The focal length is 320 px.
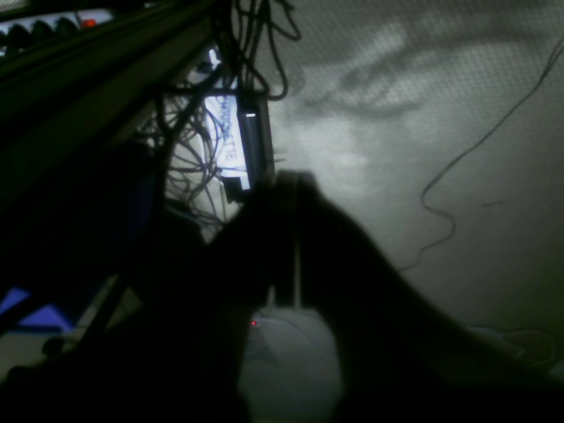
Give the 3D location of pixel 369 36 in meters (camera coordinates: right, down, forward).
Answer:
(0.144, -0.288, 0.524)

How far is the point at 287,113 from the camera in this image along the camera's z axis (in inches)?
24.15

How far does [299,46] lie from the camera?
541mm

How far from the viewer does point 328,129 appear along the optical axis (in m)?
0.625

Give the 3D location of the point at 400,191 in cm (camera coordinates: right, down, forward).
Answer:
(25.8, -4.4, 69.1)

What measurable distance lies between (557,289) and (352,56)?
81.4 centimetres

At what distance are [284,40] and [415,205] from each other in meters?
0.434

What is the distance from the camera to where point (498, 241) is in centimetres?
74.4

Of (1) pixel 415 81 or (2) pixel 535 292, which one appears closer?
(1) pixel 415 81

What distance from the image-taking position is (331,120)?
0.615 meters

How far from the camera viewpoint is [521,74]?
53.5 cm

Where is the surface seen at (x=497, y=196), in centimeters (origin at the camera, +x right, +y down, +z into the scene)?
(46.2, -3.2, 67.4)

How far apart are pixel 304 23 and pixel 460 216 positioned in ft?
1.709

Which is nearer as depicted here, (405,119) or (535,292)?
(405,119)

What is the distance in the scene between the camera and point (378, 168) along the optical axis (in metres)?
0.667

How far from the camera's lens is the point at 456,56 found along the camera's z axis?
52.8cm

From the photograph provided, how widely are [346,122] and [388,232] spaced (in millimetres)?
294

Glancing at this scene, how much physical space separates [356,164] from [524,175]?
0.342 meters

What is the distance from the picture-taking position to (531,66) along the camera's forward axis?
526 mm

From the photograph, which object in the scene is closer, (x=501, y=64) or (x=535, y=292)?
(x=501, y=64)

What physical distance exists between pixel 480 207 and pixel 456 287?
0.863 ft
